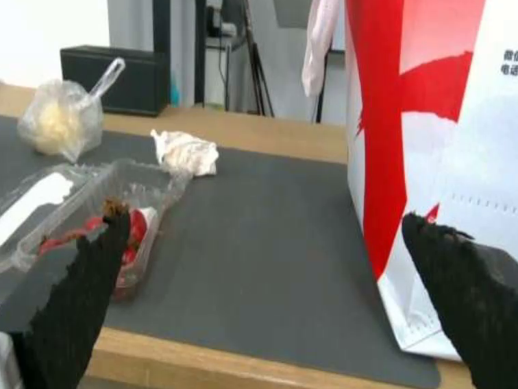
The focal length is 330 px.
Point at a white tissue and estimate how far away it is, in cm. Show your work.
Location: (184, 151)
Endpoints: (156, 145), (215, 161)
Size in pixels = sqrt((215 - 156)^2 + (161 - 145)^2) = 61 px
True size: about 8.7 cm
Distance = focal length * true size / size in pixels = 330 * 8.7 / 61 = 47.1 cm
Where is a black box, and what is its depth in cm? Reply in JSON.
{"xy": [141, 90], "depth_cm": 73.8}
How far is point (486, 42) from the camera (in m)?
0.192
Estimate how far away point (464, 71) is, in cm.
20.1
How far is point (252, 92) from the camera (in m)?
2.970
